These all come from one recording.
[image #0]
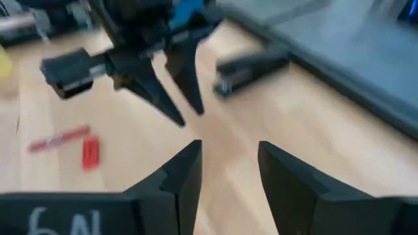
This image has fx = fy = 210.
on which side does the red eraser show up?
left

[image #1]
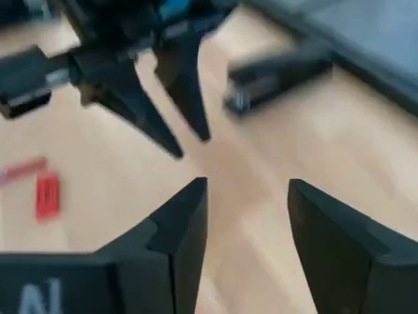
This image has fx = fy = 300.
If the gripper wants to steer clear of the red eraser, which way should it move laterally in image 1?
right

